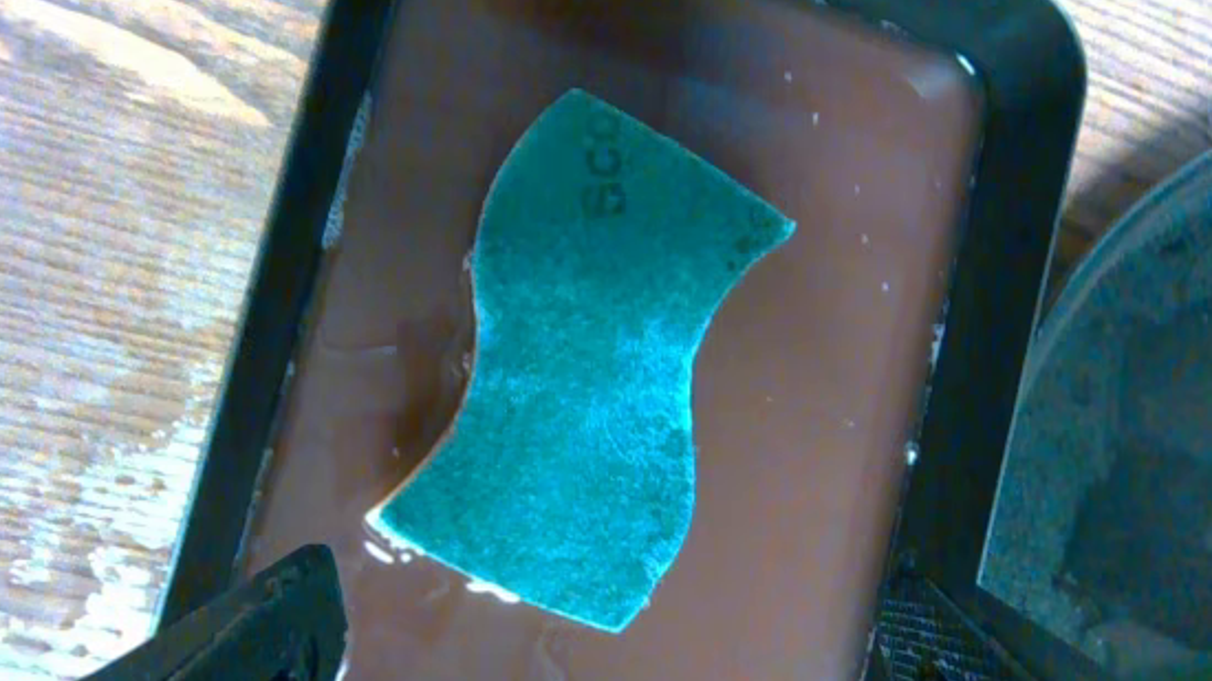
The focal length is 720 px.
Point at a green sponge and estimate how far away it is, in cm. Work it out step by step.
Pixel: (543, 501)
Edge pixels: (504, 589), (669, 140)
Size in the image = sqrt((669 - 504)^2 + (589 - 140)^2) = 478 px
Real size: about 11.3 cm
Distance from the camera = focal length * real size / size in the image = 720 * 11.3 / 478 = 17.0 cm
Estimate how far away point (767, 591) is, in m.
0.205
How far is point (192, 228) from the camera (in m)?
0.180
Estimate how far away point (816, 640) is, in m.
0.208
